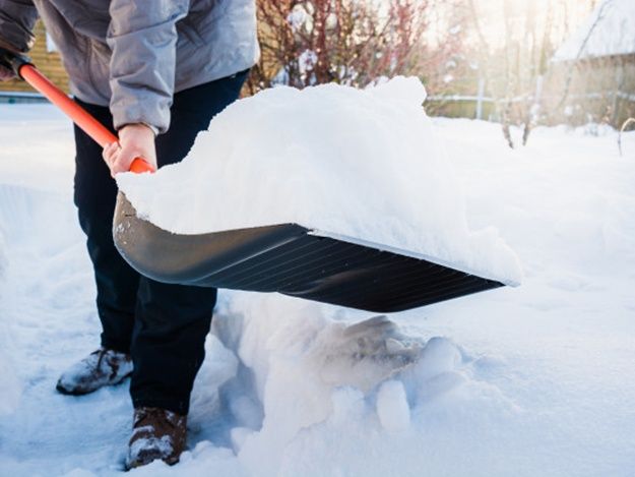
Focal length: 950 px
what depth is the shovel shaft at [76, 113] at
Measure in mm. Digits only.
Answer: 2219
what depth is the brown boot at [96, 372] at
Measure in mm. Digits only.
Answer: 2527
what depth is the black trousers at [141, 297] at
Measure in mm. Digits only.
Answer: 2224
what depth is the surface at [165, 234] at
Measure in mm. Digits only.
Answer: 1782
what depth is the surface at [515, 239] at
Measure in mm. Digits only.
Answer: 2905
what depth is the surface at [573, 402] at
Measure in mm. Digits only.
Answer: 1750
